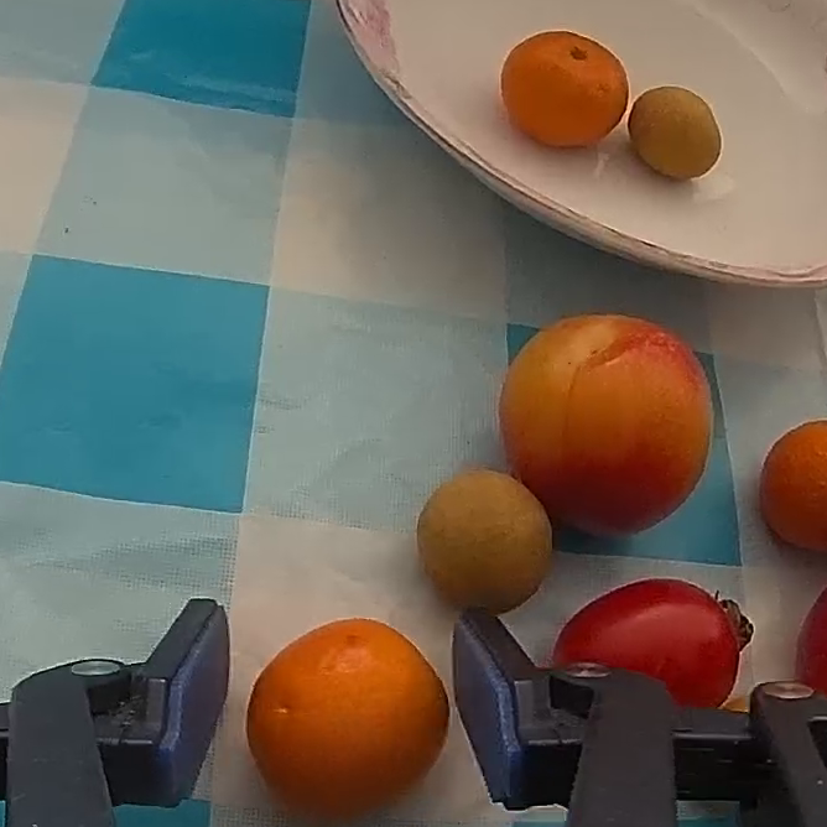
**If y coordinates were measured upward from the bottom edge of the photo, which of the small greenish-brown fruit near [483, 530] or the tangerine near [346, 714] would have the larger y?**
the small greenish-brown fruit

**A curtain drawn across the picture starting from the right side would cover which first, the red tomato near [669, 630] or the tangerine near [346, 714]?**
the red tomato

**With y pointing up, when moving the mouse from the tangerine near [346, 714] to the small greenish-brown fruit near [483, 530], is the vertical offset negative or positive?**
positive

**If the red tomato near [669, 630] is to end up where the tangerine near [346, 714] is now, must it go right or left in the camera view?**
left

